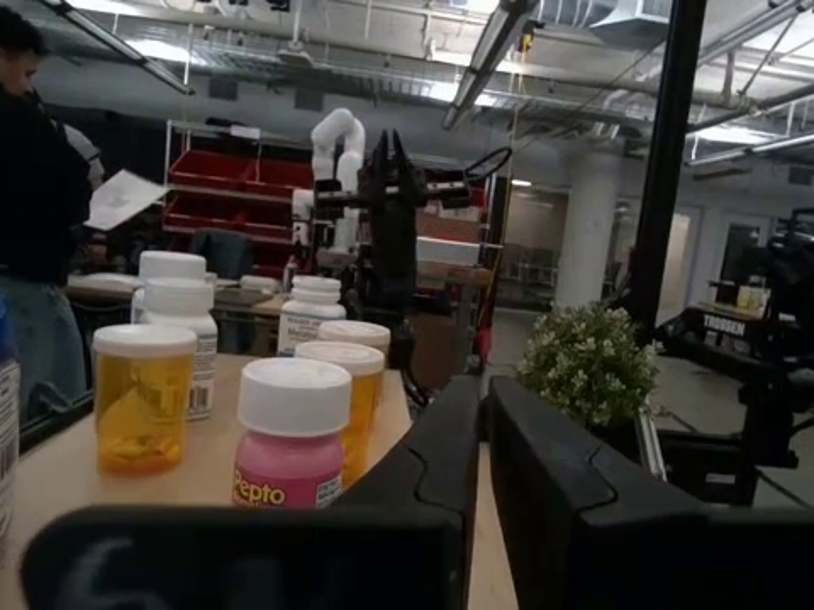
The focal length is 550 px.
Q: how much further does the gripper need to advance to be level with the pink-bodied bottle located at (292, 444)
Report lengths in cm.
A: 10.3cm.
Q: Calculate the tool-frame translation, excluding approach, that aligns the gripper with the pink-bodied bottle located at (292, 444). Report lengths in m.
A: Left: 0.073m; down: 0.078m.
